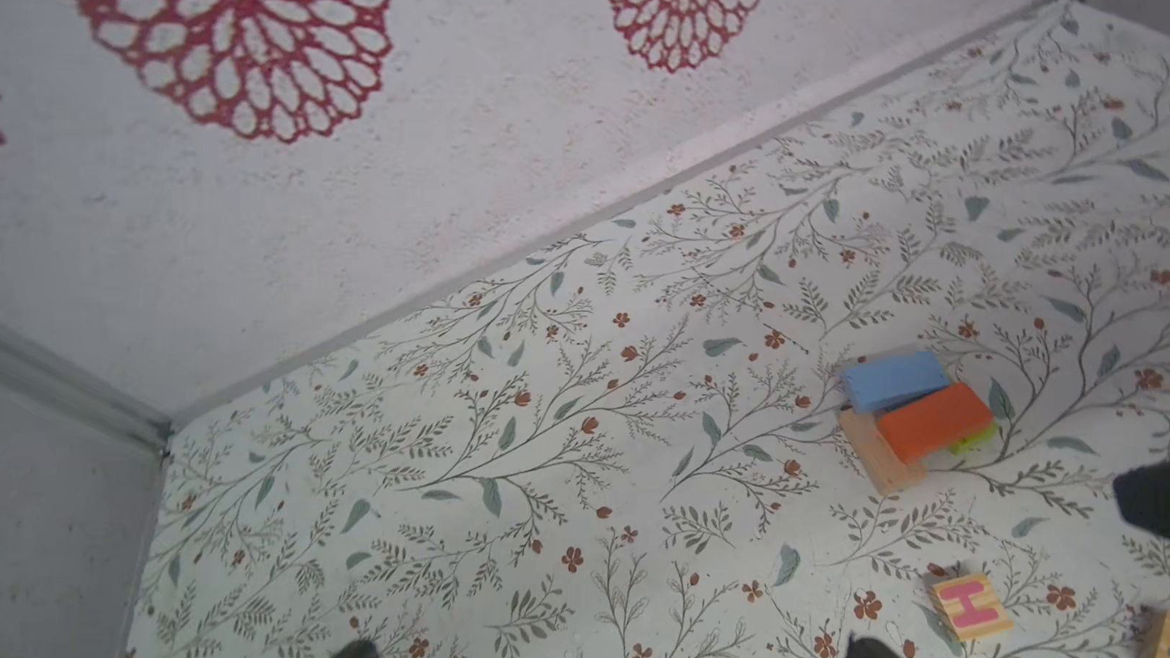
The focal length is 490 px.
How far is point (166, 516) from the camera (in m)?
0.491
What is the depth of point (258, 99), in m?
0.416
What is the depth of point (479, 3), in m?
0.423
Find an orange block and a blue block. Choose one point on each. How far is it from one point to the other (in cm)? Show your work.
Orange block: at (943, 418), depth ≈ 32.2 cm
Blue block: at (889, 381), depth ≈ 34.3 cm
Offset in the image plane ≈ 3.3 cm
Depth offset = 34.3 − 32.2 = 2.1 cm
Straight-line distance = √(offset in the image plane² + depth offset²) = √(3.3² + 2.1²) = 3.9 cm
